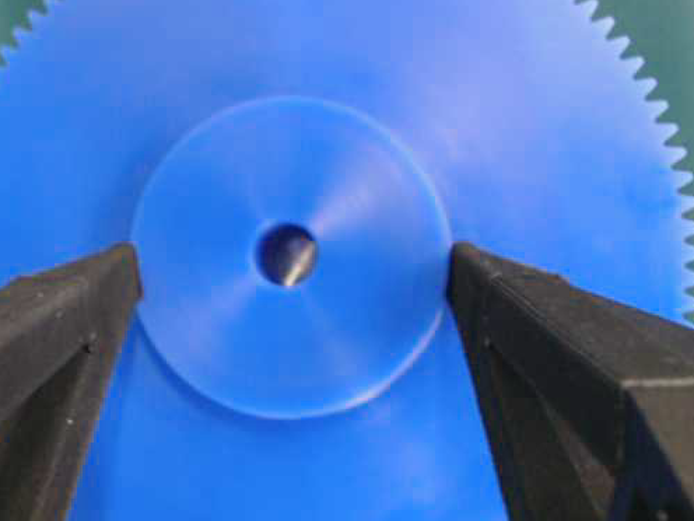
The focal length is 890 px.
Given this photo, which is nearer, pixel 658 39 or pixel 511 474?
pixel 511 474

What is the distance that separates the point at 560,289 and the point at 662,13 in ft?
0.466

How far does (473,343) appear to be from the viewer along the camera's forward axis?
162 mm

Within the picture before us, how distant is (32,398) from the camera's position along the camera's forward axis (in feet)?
0.449

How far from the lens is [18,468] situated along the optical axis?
129 mm

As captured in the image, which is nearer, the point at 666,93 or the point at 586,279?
the point at 586,279

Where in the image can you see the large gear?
(297, 45)

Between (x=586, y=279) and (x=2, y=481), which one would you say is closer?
(x=2, y=481)

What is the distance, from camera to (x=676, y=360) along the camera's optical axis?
10.3cm

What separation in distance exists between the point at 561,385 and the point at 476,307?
0.139ft

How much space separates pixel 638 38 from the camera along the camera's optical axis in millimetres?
247

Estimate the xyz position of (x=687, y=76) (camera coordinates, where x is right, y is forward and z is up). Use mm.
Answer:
(93, 247, 51)

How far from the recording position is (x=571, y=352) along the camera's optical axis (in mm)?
114

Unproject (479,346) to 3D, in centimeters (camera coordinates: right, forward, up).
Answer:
(2.3, 15.9, -1.5)

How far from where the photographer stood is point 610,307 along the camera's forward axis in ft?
0.411

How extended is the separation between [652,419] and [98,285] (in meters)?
0.098

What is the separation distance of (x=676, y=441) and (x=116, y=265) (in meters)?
0.110

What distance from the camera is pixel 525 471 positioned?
5.32 inches
